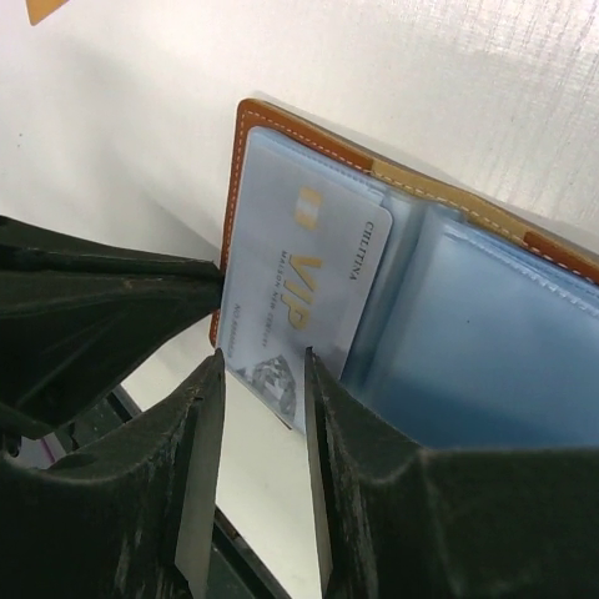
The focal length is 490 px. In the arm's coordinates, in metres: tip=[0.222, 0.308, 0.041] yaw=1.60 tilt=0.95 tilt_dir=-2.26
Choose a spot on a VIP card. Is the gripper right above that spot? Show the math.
VIP card: at (300, 275)
Where the gripper would land: (303, 351)
Error right in the picture ≈ 0.000 m
Error up in the picture ≈ 0.025 m
Picture right, in the arm's axes = (cos(yaw), sin(yaw)) = (cos(1.60), sin(1.60)) = (-0.029, 1.000)
Picture up, in the arm's axes = (-sin(yaw), cos(yaw)) = (-1.000, -0.029)
Move = error right × picture right + error up × picture up = 0.000 × (-0.029, 1.000) + 0.025 × (-1.000, -0.029) = (-0.025, -0.001) m
New position = tip + move = (0.222, 0.308) + (-0.025, -0.001) = (0.197, 0.307) m
Length of the move = √((-0.025)² + (-0.001)²) = 0.025 m
Lined up (within 0.02 m)? 0.025 ≥ 0.02, so no
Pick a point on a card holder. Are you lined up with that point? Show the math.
Card holder: at (243, 119)
Where the gripper would land: (303, 351)
Error right in the picture ≈ -0.030 m
Error up in the picture ≈ 0.072 m
Picture right, in the arm's axes = (cos(yaw), sin(yaw)) = (cos(1.60), sin(1.60)) = (-0.029, 1.000)
Picture up, in the arm's axes = (-sin(yaw), cos(yaw)) = (-1.000, -0.029)
Move = error right × picture right + error up × picture up = -0.030 × (-0.029, 1.000) + 0.072 × (-1.000, -0.029) = (-0.071, -0.032) m
New position = tip + move = (0.222, 0.308) + (-0.071, -0.032) = (0.151, 0.276) m
Length of the move = √((-0.071)² + (-0.032)²) = 0.078 m
Lined up (within 0.02 m)? 0.078 ≥ 0.02, so no
